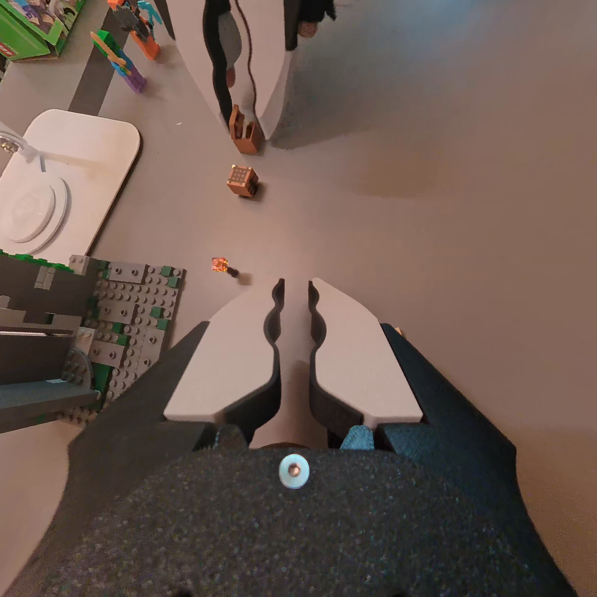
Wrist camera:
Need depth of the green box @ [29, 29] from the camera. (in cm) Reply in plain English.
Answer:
It's about 27.1 cm away.
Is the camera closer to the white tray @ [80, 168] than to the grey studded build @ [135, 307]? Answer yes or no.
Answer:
No
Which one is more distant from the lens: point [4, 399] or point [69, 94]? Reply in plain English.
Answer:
Point [69, 94], by depth.
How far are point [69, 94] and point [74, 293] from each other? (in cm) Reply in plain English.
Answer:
It comes to 24.7 cm.
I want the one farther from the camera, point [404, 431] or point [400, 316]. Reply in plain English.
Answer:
Point [400, 316] is more distant.
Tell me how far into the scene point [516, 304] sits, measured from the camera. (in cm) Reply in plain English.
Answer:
Roughly 13.8 cm.
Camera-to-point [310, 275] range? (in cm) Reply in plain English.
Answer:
17.0 cm, roughly.
